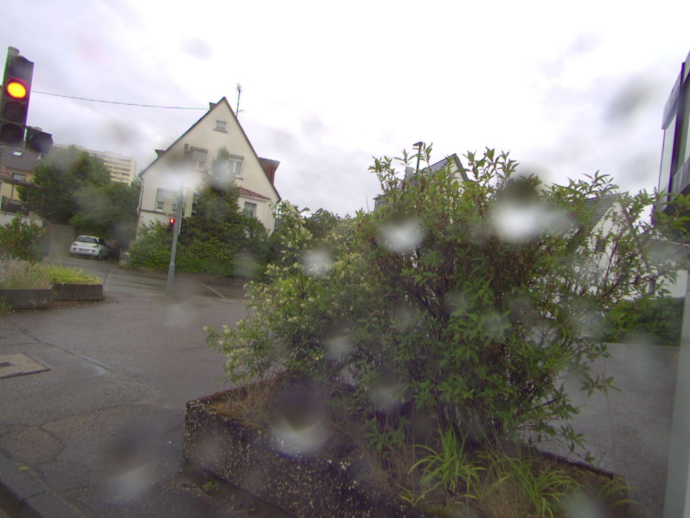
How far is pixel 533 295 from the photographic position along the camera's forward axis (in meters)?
1.95

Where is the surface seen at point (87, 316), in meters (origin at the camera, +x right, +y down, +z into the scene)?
(-4.33, 0.93, 7.24)

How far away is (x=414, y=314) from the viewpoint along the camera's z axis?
8.76ft

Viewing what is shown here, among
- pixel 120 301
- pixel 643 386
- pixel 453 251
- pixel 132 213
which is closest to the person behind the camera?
pixel 453 251

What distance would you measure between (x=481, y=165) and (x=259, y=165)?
2755 cm

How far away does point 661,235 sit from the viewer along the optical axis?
6.49 ft

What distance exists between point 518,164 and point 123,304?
9.13 m

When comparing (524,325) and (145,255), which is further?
(145,255)

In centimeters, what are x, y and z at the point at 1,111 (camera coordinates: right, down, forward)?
(-425, -175, 541)

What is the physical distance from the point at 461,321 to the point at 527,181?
791mm

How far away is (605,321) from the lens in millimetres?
2171

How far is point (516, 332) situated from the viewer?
6.51 ft

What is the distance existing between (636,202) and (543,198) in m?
0.46

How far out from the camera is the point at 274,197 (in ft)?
93.8

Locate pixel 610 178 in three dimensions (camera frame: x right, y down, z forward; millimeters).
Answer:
(1527, -444, 2429)

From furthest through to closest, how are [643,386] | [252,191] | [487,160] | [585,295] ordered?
[252,191], [643,386], [585,295], [487,160]

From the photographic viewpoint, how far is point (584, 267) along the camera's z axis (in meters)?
2.33

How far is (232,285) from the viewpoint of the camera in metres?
23.4

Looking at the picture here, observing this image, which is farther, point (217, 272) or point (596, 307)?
point (217, 272)

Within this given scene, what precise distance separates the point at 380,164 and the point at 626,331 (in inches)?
62.7

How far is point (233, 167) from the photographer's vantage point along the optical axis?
2807 centimetres

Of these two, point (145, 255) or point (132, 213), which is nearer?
point (145, 255)

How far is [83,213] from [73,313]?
92.4 feet
